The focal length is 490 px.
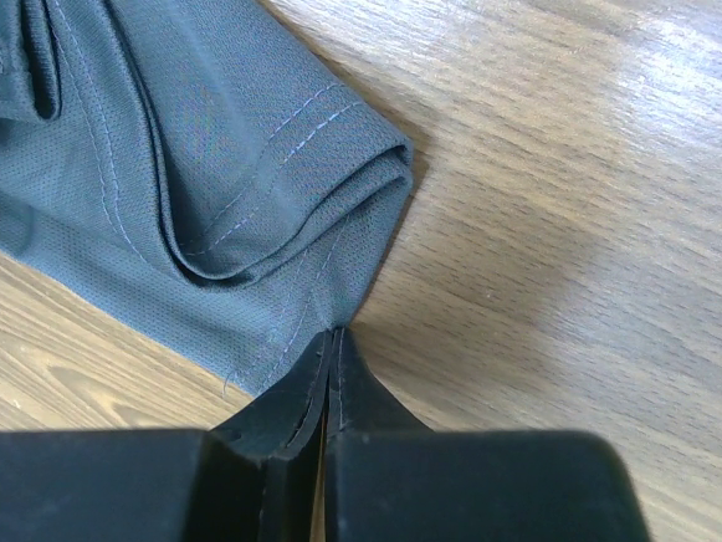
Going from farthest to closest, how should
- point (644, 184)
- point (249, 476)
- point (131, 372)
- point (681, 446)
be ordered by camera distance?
point (131, 372), point (681, 446), point (644, 184), point (249, 476)

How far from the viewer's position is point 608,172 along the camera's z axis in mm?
107

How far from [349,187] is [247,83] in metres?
0.035

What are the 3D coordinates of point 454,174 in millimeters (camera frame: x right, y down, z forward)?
(22, -23, 118)

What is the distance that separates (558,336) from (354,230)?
0.059m

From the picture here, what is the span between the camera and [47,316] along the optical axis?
7.79 inches

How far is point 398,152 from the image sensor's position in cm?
11.5

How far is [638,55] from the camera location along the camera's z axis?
9.6 cm

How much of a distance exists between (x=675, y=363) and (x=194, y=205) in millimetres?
133

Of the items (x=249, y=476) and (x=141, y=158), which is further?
(x=141, y=158)

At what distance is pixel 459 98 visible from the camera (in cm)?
11.1

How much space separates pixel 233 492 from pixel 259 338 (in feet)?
0.386

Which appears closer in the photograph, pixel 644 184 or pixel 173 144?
pixel 644 184

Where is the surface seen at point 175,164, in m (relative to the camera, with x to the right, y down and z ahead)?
(-0.052, -0.030, 0.138)

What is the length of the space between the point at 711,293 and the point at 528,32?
0.070 m

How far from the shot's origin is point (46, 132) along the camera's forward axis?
142 mm

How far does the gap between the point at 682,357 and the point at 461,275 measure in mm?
56

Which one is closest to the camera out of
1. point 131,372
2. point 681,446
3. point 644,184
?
point 644,184

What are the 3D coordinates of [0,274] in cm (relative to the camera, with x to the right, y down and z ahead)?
(-14.8, 0.1, 19.7)

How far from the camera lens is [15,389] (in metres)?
0.232

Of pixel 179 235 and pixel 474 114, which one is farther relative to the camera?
pixel 179 235

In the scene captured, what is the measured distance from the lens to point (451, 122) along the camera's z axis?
0.372ft

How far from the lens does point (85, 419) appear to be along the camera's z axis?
22.1cm
